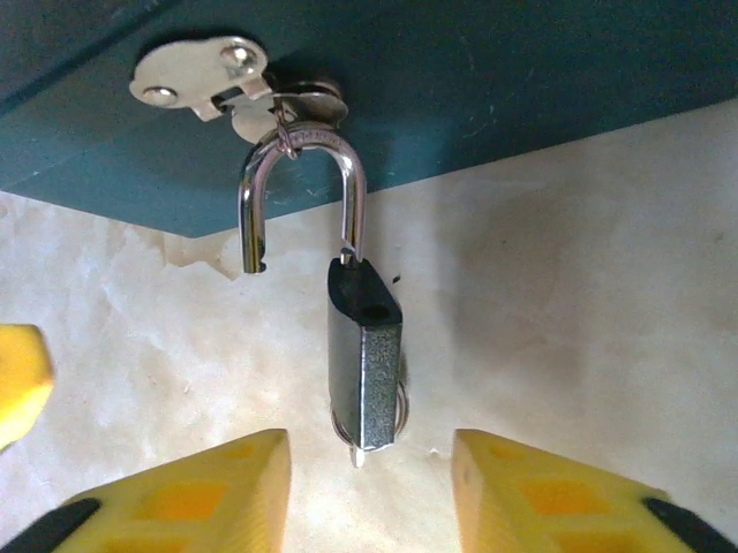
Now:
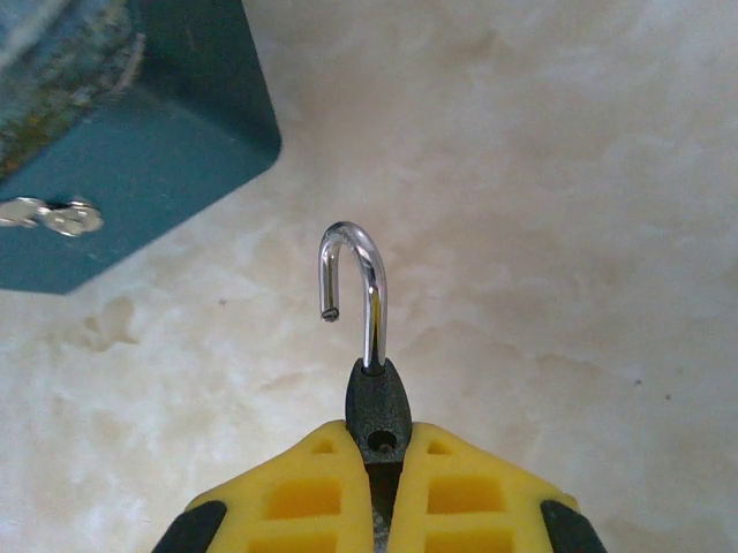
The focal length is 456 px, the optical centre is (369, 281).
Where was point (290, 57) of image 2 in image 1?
out of view
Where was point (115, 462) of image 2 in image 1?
[157, 430]
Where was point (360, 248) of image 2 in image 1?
moved
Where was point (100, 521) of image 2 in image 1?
hidden
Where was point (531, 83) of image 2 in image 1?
out of view
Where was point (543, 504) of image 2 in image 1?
on the gripper
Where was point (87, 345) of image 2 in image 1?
[159, 246]
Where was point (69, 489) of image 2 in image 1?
[91, 427]
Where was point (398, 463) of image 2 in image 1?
on the gripper
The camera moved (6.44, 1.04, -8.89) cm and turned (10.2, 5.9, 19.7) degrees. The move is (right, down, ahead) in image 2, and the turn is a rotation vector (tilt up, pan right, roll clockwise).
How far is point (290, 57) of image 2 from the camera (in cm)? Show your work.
Same point in image 1: out of view, so can't triangulate
Depth by eye ≈ 20.7 cm
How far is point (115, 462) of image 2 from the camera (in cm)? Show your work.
Same point in image 1: (157, 430)
Lens distortion: small
Without the rotation = (157, 430) rotated by (-10.2, -5.9, -19.7) degrees = (162, 620)
Shift in y = 620 - 462 = 158 px
Pixels from centre = 620 - 281 = 339 px
Depth = (focal length * move down - pixels from centre * move ahead) / shift = (456 * 1.04 - 339 * (-8.89)) / 158 = (474.24 - (-3013.71)) / 158 = 3487.95 / 158 = 22.1 cm
